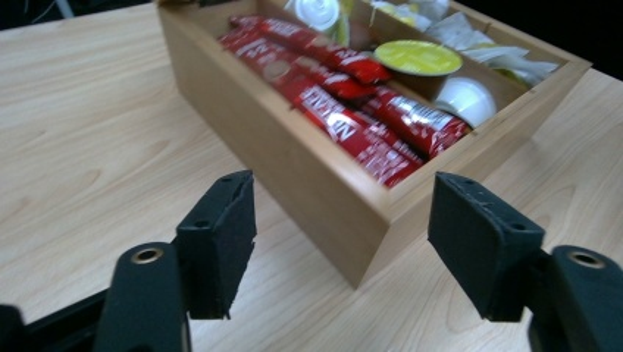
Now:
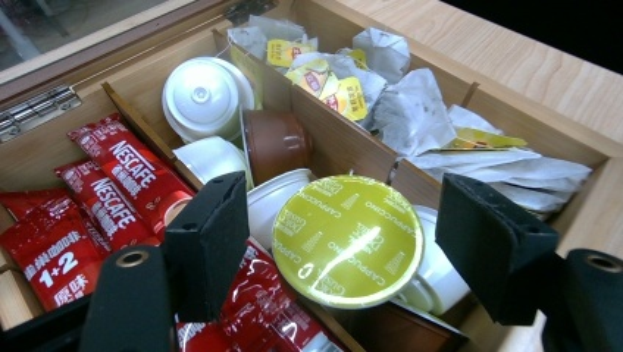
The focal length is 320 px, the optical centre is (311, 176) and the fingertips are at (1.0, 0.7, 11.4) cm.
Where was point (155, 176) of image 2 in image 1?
[298, 30]
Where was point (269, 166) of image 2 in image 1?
[359, 46]
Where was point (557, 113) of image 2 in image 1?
[540, 41]
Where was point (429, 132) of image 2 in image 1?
[460, 42]
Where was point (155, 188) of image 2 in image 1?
[300, 33]
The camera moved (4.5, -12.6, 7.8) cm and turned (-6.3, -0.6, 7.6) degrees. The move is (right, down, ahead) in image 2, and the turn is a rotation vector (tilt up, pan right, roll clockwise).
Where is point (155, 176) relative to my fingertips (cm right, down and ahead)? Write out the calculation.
In image 1: (298, 30)
Lens distortion: small
Corrected for the turn = (298, 30) rotated by (6.3, 0.6, -7.6) degrees = (278, -12)
Disparity in y = -12 - 176 = -188 px
Pixels from centre = -12 - 176 = -188 px
Depth = (focal length · move down - pixels from centre · move ahead) / disparity = (320 · (-12.6) - (-188) · 7.8) / (-188) = (-4032 - (-1466.4)) / (-188) = -2565.6 / (-188) = 13.6 cm
Right of the camera = (x - centre x) · depth / focal length = (155 - 311) · 13.6 / 320 = -6.6 cm
Down from the camera = (y - centre y) · depth / focal length = (176 - 176) · 13.6 / 320 = 0.0 cm
From the fingertips = (right, down, depth) - fingertips = (-6.6, 0.0, 13.6) - (1.0, 0.7, 11.4) = (-7.6, -0.7, 2.2) cm
If I closed now, would that point be between the fingertips? no
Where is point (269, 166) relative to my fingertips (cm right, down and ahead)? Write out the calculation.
In image 1: (359, 46)
Lens distortion: small
Corrected for the turn = (359, 46) rotated by (6.3, 0.6, -7.6) degrees = (344, -3)
Disparity in y = -3 - 166 = -169 px
Pixels from centre = -3 - 176 = -179 px
Depth = (focal length · move down - pixels from centre · move ahead) / disparity = (320 · (-12.6) - (-179) · 7.8) / (-169) = (-4032 - (-1396.2)) / (-169) = -2635.8 / (-169) = 15.6 cm
Right of the camera = (x - centre x) · depth / focal length = (269 - 311) · 15.6 / 320 = -2.0 cm
Down from the camera = (y - centre y) · depth / focal length = (166 - 176) · 15.6 / 320 = -0.5 cm
From the fingertips = (right, down, depth) - fingertips = (-2.0, -0.5, 15.6) - (1.0, 0.7, 11.4) = (-3.0, -1.2, 4.2) cm
If I closed now, would that point be between the fingertips? no
